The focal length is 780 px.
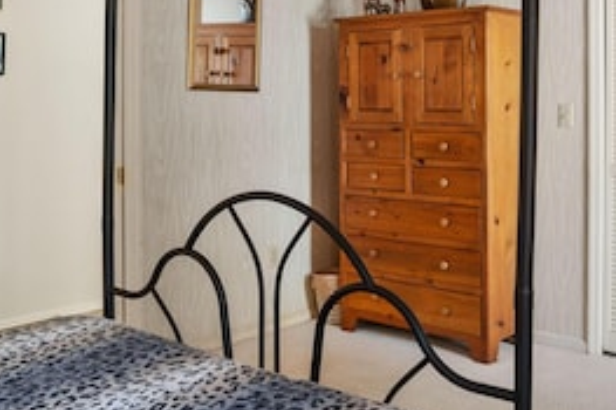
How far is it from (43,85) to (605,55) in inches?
118

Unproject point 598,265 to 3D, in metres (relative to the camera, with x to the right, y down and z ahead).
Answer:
(1.34, 0.28, 3.58)

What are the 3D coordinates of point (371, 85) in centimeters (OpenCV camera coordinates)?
(32, -60, 382)

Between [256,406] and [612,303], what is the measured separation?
2.55m

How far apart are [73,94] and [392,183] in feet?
6.43

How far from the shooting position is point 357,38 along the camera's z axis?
12.6 feet

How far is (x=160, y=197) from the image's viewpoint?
352 centimetres

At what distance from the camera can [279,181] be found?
13.3ft

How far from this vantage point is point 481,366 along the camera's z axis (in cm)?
356

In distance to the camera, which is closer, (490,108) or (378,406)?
(378,406)

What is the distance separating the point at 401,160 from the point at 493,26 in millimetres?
775

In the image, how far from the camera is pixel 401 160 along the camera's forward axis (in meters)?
3.74

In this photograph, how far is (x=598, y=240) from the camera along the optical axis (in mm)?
3567

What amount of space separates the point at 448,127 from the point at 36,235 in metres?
2.39

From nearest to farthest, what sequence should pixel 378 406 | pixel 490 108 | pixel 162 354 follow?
pixel 378 406, pixel 162 354, pixel 490 108

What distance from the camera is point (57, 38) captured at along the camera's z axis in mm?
4436

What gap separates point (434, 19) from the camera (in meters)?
3.53

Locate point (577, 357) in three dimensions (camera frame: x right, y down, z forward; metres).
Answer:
(1.24, 0.69, 3.62)

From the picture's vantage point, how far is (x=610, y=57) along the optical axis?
3444 millimetres

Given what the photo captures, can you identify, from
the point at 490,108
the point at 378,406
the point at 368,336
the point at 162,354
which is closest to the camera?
the point at 378,406

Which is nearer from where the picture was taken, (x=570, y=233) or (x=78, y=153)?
(x=570, y=233)

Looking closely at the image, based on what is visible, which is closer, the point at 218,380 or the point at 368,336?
the point at 218,380

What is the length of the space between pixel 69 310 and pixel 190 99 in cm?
170
